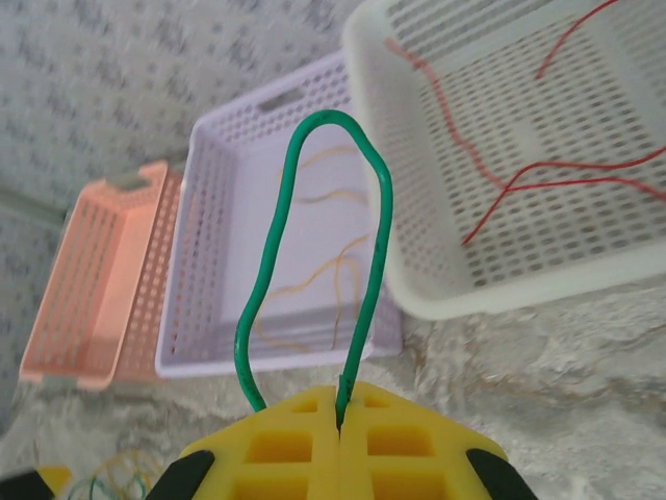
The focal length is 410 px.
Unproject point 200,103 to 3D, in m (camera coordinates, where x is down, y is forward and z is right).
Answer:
(-0.215, 0.593, -0.197)

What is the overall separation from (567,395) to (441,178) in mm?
226

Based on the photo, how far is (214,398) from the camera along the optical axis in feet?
1.549

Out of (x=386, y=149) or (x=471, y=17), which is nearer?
(x=386, y=149)

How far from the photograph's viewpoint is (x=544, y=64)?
1.329 ft

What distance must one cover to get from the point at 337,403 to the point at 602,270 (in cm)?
21.9

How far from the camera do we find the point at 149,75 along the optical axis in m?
0.545

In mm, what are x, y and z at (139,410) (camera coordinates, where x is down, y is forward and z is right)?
(209, 525, -253)

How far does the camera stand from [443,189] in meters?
0.413

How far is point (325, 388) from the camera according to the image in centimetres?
8.9

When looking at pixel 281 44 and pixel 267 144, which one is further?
pixel 267 144

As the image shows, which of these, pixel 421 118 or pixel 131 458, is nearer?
pixel 421 118

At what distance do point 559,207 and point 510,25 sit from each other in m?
0.218

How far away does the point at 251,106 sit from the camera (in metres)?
0.518

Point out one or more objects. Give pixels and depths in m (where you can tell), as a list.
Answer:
- white basket [541,286]: 0.246 m
- green cable [382,208]
- lilac basket [199,261]: 0.497 m

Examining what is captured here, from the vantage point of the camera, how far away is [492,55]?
0.443 meters

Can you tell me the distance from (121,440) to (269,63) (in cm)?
52.8

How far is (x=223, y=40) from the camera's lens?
0.498 meters
